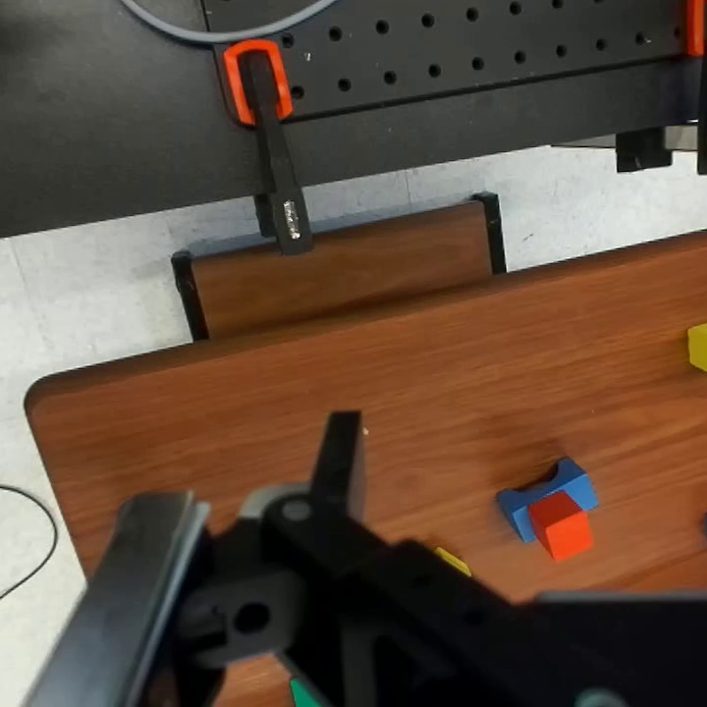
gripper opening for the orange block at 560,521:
35 millimeters.
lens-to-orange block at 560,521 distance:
479 millimeters.
